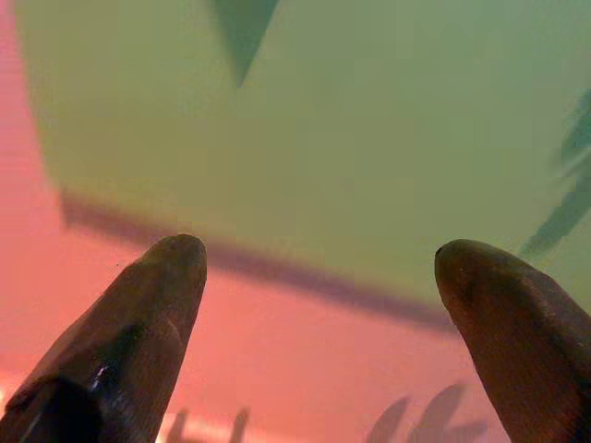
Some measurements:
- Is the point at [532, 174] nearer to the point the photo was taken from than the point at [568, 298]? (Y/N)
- N
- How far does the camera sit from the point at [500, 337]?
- 0.073m
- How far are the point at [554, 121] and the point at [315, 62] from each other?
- 0.115m
